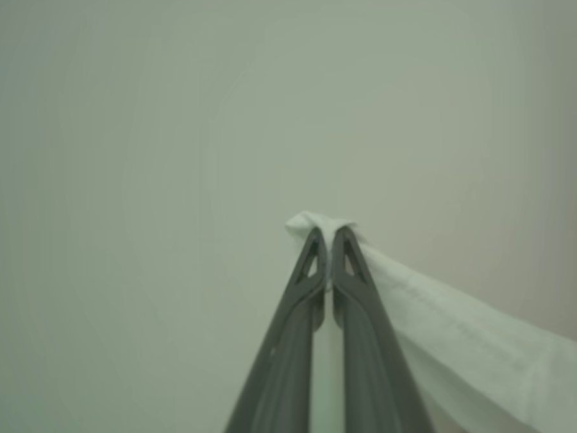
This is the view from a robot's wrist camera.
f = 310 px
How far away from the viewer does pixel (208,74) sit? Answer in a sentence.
Its depth is about 15.6 inches.
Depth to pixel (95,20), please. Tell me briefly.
15.2 inches or so.
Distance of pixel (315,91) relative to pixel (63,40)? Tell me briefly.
Just about 11.6 inches.
